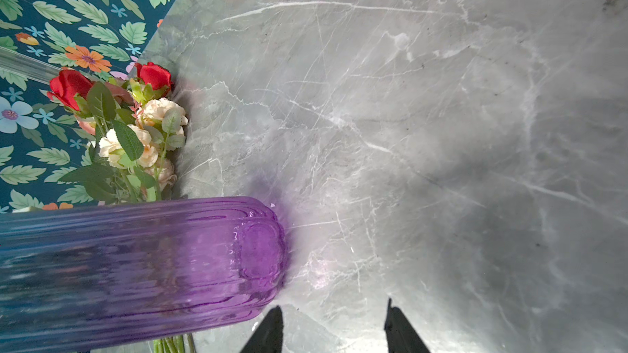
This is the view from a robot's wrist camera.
- To get closer to the white rose at pixel column 150, row 113, which way should the gripper slide sideways in the camera's view, right or left?
- left
- Fill the blank with left or right so the sentence is incorrect for the camera view: 'The gripper is not to the ___ of the white rose at pixel column 150, row 113.'
- right
- With y pointing up, when moving the mouse from the vase to the white rose at pixel column 150, row 113, is the vertical offset negative or positive?
- positive
- Swinging the camera left or right: which one points it more at the vase?
- left
- Scanning the photo bottom row first and moving up, which gets encountered later, the vase or the white rose at pixel column 150, row 113?
- the white rose
- Would at least one of these be false in the camera view: 'the vase is right of the gripper', 'the gripper is left of the vase'?
- yes
